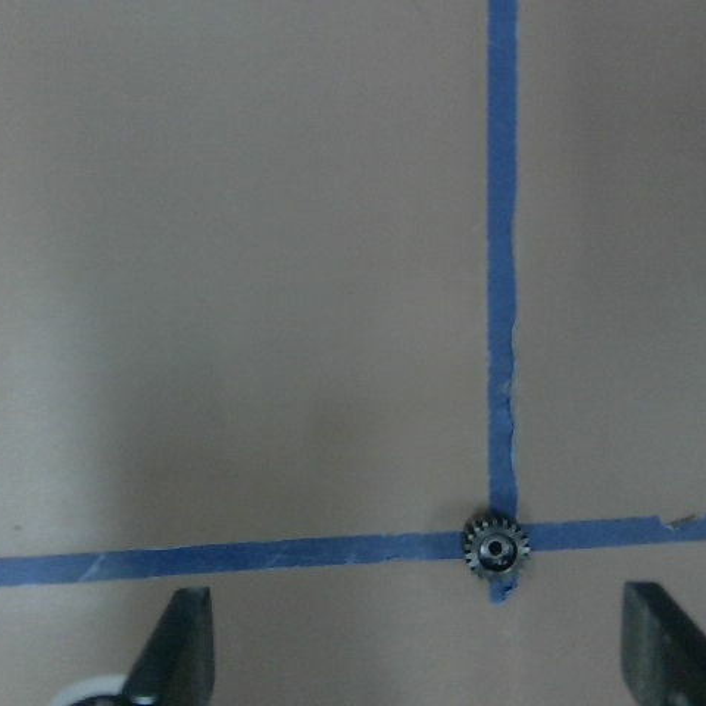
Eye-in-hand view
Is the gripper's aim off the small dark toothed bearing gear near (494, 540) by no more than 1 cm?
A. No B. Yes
A
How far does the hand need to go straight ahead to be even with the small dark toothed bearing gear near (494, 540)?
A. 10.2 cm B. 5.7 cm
B
